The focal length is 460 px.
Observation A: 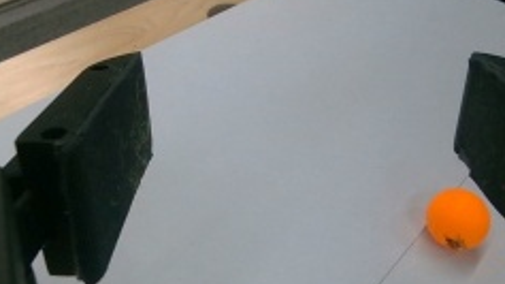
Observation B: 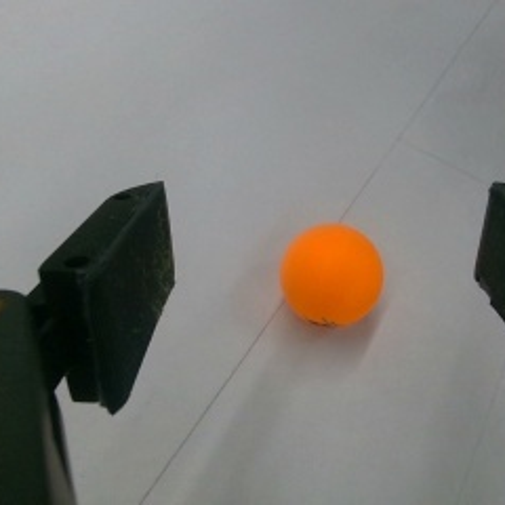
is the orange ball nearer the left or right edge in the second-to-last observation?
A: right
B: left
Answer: A: right
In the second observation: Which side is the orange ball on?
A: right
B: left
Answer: A: right
